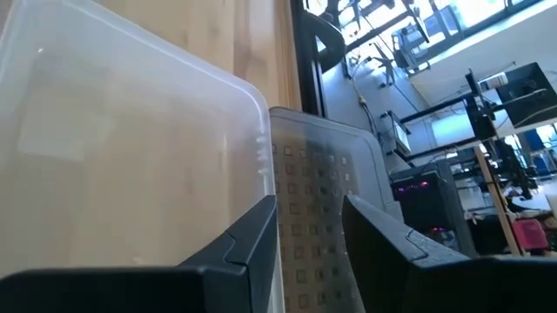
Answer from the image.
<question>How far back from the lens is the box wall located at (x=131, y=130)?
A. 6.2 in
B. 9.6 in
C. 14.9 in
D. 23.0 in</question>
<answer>A</answer>
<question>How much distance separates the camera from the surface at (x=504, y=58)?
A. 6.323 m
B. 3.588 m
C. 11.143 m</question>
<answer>B</answer>
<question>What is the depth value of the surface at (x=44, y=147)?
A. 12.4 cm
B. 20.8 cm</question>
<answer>A</answer>
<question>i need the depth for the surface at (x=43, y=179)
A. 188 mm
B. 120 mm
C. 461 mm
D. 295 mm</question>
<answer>B</answer>
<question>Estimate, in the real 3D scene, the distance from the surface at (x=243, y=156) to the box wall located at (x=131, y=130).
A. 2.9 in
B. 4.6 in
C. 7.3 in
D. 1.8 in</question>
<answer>A</answer>
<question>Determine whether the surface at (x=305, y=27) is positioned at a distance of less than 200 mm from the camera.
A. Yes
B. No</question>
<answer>B</answer>
